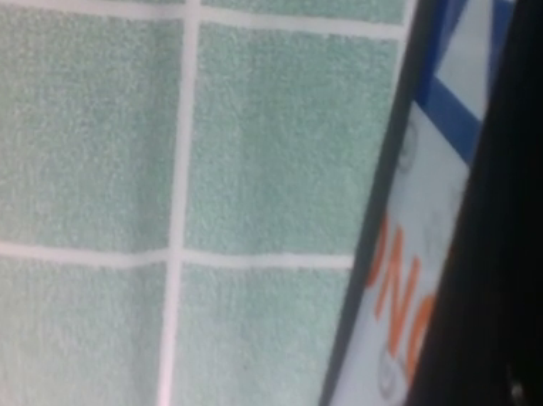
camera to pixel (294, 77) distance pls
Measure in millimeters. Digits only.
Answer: 155
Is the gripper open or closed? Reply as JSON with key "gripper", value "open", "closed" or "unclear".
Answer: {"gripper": "unclear"}
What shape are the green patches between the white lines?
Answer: Roughly rectangular
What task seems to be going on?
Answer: Unclear; no handling is plainly visible
